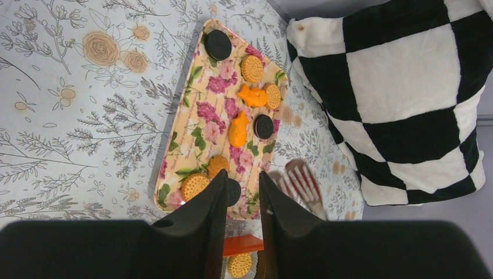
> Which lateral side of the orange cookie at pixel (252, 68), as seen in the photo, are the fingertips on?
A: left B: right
A
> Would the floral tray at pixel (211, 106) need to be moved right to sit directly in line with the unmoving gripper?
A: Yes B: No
A
